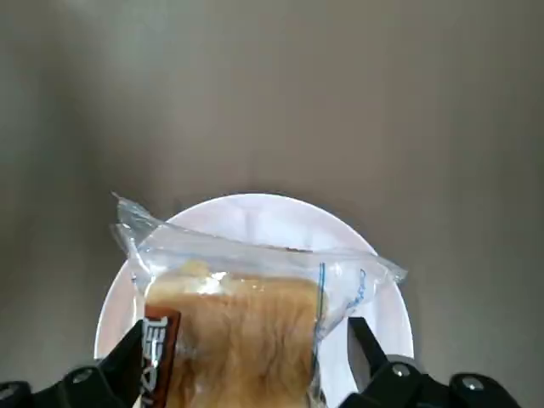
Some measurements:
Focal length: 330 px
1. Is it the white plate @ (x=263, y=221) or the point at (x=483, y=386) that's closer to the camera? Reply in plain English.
Between the white plate @ (x=263, y=221) and the point at (x=483, y=386), the lens is nearest to the point at (x=483, y=386).
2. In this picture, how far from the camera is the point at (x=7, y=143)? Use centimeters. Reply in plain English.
The point at (x=7, y=143) lies at roughly 23 centimeters from the camera.
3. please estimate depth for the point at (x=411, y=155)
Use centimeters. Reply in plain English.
The scene depth at the point at (x=411, y=155) is 22 centimeters.
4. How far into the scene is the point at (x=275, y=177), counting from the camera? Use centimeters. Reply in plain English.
The camera is separated from the point at (x=275, y=177) by 22 centimeters.
